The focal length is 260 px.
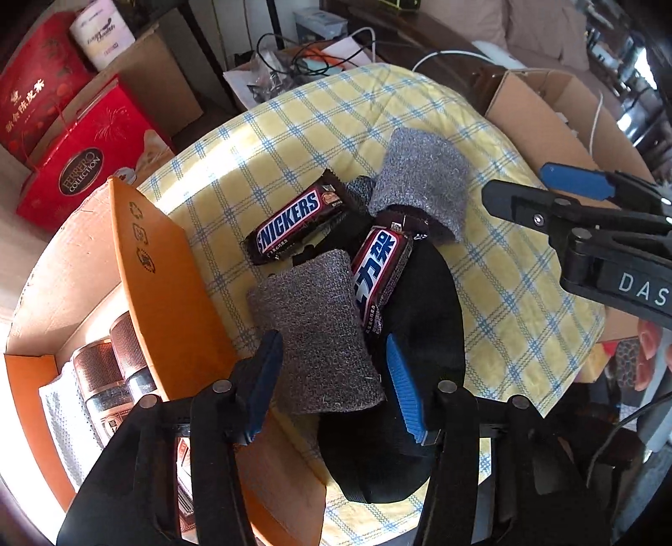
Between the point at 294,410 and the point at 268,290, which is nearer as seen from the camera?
the point at 294,410

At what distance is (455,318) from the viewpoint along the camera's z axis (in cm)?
13.1

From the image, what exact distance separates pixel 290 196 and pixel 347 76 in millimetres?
172

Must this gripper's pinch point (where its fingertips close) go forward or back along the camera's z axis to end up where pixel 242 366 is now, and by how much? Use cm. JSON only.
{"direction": "back", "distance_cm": 4.2}

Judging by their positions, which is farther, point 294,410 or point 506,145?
point 506,145

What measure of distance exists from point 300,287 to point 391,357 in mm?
67

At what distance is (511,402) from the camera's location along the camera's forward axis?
0.197 feet

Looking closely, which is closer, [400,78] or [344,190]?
[344,190]

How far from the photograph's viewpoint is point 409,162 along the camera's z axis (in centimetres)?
16.8

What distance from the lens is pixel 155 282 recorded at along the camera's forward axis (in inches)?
4.31

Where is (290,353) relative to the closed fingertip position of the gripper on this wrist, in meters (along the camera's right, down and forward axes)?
(-0.024, 0.011, 0.005)

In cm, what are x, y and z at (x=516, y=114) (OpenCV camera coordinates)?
(20.2, -17.2, 19.3)

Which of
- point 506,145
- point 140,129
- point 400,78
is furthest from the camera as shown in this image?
point 140,129

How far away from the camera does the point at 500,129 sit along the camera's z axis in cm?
22.9

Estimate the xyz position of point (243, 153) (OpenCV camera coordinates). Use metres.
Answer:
(-0.084, -0.109, 0.213)

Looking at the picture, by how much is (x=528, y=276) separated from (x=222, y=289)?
0.244 metres

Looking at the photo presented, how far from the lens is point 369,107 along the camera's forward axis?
22.0 cm

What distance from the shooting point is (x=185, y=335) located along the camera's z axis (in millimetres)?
112

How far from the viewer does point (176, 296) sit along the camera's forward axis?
12.5cm

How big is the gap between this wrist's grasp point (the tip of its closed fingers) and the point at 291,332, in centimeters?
2.5

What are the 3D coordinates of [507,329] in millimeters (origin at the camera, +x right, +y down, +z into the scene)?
(131, 44, 160)

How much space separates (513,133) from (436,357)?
271mm

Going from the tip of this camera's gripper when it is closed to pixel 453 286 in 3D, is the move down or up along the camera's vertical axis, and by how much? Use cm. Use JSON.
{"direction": "up", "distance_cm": 2.5}

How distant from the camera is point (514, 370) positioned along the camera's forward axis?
0.497 feet

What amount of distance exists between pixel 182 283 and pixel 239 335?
5.6cm

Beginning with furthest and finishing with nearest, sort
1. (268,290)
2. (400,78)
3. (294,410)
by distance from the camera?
(400,78), (268,290), (294,410)

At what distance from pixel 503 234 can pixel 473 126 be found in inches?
4.85
